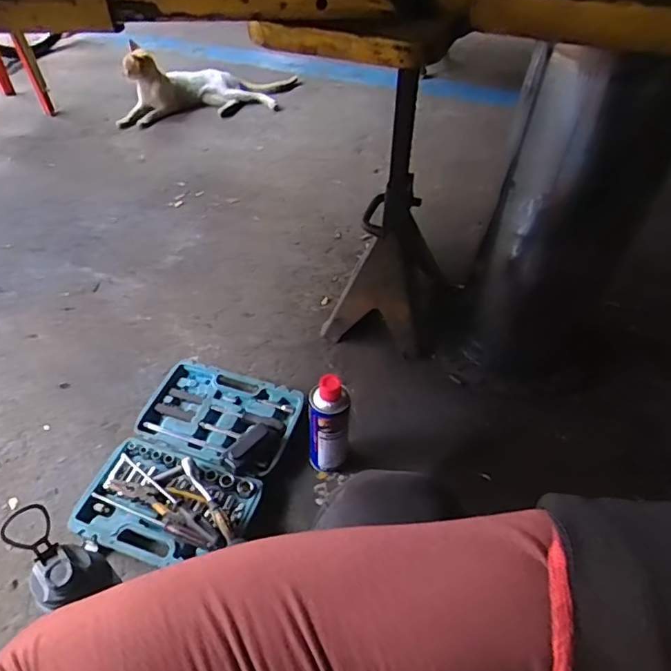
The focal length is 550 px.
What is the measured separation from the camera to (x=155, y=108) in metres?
1.737

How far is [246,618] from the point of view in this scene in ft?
0.603

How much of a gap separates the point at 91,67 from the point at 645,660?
89.40 inches

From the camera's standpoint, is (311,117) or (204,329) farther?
(311,117)

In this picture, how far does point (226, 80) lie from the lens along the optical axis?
1.814 meters

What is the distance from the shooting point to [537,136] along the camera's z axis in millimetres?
827

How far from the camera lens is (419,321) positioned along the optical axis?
1.056 m

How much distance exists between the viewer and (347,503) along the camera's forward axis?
419mm

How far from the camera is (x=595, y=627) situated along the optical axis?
0.167 m

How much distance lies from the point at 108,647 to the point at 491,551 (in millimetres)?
137

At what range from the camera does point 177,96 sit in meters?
1.776

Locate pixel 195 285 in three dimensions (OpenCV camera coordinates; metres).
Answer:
(-0.321, -0.112, 1.246)

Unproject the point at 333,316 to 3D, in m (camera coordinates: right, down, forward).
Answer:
(-0.005, -0.036, 1.107)

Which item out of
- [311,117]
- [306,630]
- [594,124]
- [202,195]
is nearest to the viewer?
[306,630]

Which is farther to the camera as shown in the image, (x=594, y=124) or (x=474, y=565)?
(x=594, y=124)

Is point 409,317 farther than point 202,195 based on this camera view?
No

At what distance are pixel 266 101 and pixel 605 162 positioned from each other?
125.0 cm

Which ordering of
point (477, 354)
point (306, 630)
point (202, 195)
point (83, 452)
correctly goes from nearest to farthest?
point (306, 630)
point (83, 452)
point (477, 354)
point (202, 195)

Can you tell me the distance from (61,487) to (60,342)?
34.7cm

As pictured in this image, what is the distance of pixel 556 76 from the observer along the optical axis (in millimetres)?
767

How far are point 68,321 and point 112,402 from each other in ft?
0.826

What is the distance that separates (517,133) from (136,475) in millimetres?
788

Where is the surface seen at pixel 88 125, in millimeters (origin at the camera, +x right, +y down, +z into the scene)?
(-783, -661, 1741)
